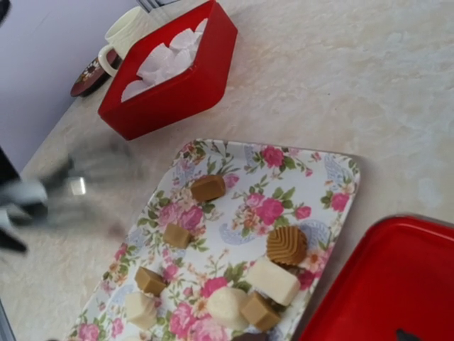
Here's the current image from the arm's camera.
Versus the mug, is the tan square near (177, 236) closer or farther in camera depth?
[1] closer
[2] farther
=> [1]
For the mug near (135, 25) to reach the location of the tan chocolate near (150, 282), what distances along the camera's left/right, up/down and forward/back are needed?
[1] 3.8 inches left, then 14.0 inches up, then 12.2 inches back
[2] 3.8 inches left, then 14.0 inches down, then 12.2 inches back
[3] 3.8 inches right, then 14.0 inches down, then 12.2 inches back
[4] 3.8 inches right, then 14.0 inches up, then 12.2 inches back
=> [3]
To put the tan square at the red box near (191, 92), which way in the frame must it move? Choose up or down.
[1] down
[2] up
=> [2]
